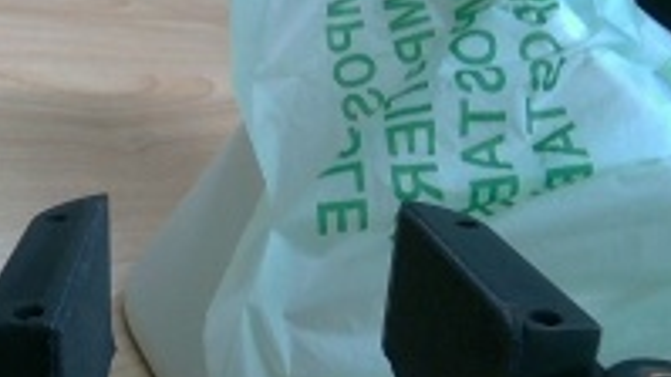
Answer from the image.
Of the two, pixel [359, 257] and the small white bin located at [173, 318], which is closest to the camera?
pixel [359, 257]
distance from camera to pixel [116, 62] in cm? Roughly is fine.
34
What distance is pixel [568, 260] from the camera at in cm? Roughly is fine.
15
